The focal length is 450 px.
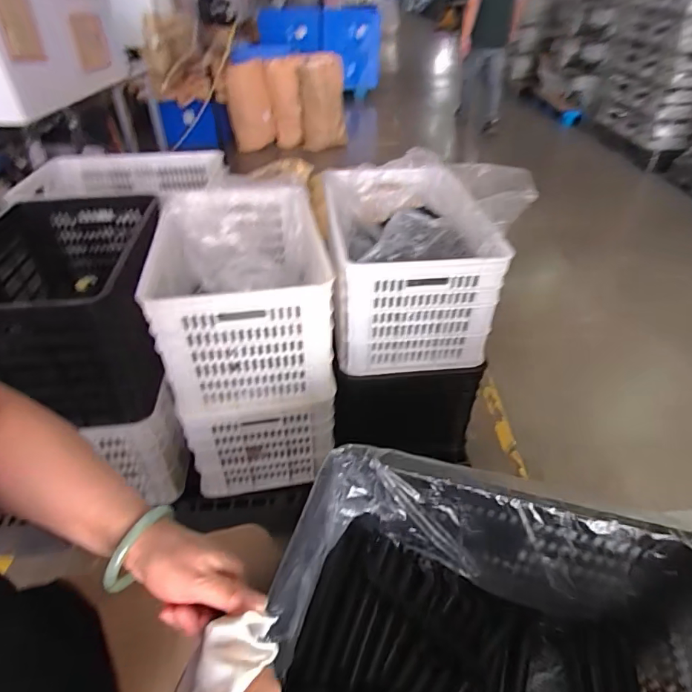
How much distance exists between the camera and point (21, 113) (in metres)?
1.762

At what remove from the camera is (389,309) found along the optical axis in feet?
3.175

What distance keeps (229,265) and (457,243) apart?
55.6 cm

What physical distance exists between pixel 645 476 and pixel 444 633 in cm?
104.3

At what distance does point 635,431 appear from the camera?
1.548m

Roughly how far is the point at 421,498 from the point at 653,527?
30.7 centimetres

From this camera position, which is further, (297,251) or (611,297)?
(611,297)

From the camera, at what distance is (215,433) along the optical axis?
40.16 inches

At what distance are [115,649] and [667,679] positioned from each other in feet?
2.396

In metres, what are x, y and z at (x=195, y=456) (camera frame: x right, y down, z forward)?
(-0.353, 0.259, 1.059)

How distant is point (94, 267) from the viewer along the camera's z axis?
1.299 m

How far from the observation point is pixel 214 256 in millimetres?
1112

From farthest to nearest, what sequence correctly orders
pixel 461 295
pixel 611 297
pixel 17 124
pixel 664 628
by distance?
pixel 611 297, pixel 17 124, pixel 461 295, pixel 664 628

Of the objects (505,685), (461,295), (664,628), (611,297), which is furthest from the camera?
(611,297)

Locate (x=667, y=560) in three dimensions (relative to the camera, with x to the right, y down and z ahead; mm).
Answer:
(446, 297, 626)

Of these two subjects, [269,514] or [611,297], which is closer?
[269,514]

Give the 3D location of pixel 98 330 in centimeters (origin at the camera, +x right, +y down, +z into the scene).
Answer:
(-45.2, -2.9, 82.3)

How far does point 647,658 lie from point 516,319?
1.683 metres

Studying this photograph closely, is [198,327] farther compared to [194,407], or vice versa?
[194,407]

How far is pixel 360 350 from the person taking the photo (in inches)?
40.67

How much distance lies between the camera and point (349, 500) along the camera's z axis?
0.728 metres

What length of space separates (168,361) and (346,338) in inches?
14.62

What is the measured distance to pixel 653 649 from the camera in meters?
0.653
